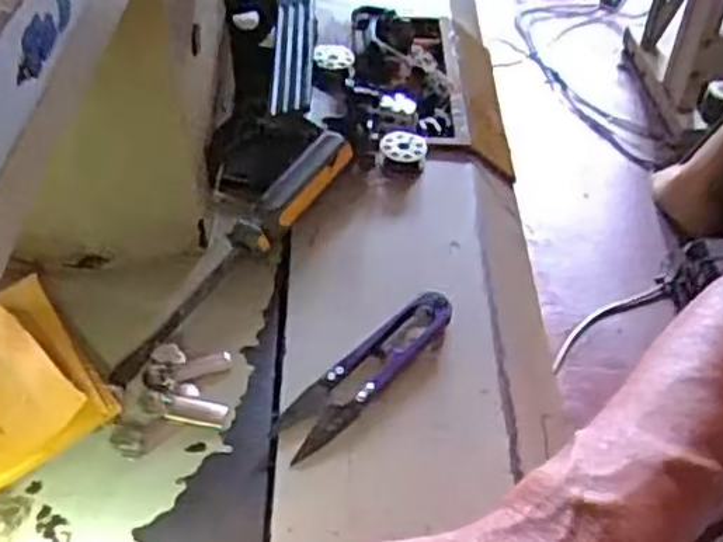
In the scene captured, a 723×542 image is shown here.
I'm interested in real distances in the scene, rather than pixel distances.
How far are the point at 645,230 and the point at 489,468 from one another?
1.44 meters

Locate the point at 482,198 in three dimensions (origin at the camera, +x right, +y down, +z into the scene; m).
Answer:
(0.065, -0.039, 0.452)

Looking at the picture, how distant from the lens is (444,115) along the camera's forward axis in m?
0.49

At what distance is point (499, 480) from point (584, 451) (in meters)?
0.05

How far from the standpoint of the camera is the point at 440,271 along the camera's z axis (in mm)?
408

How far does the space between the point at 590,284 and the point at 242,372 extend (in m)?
1.26

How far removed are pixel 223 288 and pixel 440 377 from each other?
10.4 centimetres

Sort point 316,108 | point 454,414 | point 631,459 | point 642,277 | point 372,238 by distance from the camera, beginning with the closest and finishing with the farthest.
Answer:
point 631,459 → point 454,414 → point 372,238 → point 316,108 → point 642,277

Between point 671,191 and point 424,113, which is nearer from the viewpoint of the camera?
point 424,113

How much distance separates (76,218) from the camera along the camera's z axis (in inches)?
14.93

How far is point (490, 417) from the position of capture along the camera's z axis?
0.34 m

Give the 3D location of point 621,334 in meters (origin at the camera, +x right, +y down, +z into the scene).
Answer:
(0.445, 0.109, 1.420)

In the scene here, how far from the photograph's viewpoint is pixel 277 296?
0.39 meters

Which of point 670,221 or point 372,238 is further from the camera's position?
point 670,221

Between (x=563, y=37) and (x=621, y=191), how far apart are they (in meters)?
0.59

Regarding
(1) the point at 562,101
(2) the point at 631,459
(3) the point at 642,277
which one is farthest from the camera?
(1) the point at 562,101

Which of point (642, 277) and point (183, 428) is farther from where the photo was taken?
point (642, 277)

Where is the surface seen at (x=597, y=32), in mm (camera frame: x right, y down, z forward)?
(609, -615, 2145)

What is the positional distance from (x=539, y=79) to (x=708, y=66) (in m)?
0.38

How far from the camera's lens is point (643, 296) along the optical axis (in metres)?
1.51

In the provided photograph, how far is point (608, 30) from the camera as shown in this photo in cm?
214.4

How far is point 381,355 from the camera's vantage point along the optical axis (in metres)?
0.36

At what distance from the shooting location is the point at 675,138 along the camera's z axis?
185.3 cm
